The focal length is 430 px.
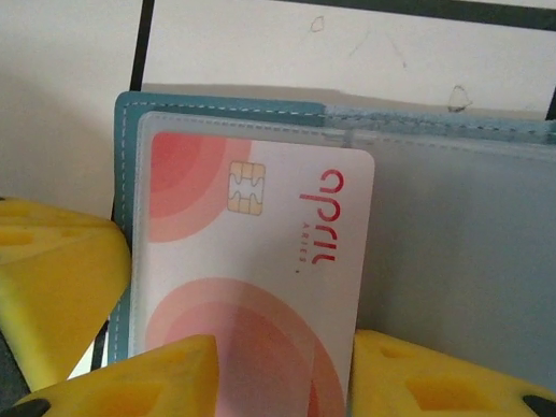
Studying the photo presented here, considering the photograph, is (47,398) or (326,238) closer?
(47,398)

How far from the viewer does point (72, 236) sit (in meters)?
0.10

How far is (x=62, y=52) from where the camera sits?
0.404 ft

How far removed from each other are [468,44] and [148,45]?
0.259 feet

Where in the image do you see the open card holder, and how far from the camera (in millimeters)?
[465,216], 84 millimeters

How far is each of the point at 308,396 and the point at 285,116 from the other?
6.2 cm

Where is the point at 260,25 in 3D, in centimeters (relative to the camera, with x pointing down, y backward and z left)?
(-4.4, -10.1, 0.4)

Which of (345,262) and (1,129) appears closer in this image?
(345,262)

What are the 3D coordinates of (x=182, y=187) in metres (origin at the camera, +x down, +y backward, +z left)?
(-0.005, -0.099, 0.022)

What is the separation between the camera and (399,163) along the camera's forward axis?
0.09m

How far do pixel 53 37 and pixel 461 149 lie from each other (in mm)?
118

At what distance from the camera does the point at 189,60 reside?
0.356 feet

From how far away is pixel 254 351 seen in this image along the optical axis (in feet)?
0.32

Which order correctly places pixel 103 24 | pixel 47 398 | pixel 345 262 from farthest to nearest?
pixel 103 24 > pixel 345 262 > pixel 47 398

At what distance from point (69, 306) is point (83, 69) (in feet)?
0.23

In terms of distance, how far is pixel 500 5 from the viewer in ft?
0.27

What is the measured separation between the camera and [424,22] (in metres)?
0.09

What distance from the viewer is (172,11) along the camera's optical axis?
0.11 metres
